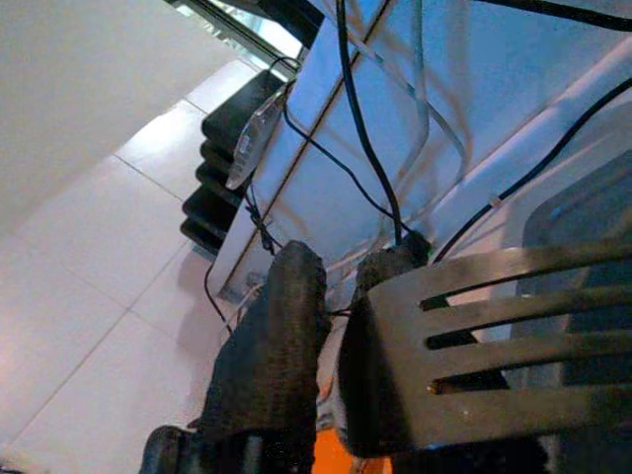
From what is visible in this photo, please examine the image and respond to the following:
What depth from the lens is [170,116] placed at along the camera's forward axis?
102.8 centimetres

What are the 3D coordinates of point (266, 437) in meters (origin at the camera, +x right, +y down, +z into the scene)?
(-0.008, 0.034, 0.065)

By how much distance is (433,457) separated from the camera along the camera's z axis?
62mm

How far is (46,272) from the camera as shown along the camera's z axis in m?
0.754

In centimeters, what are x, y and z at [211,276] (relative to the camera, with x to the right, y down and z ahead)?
(-20.9, 8.9, 79.4)

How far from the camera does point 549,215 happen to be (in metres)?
0.303

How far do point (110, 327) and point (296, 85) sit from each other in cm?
61.3

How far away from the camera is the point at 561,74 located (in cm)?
30.7

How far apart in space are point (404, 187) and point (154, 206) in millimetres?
651

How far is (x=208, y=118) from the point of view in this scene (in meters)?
0.567

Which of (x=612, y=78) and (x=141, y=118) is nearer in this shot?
(x=612, y=78)

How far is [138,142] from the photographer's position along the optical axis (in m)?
0.957

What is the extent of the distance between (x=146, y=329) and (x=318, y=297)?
78.7cm

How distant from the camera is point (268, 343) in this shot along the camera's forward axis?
6.8cm

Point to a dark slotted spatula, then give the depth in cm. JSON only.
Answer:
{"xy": [493, 346], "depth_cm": 6.6}

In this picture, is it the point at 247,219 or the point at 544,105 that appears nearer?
the point at 544,105

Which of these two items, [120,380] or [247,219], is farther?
[120,380]

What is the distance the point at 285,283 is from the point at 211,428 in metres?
0.029
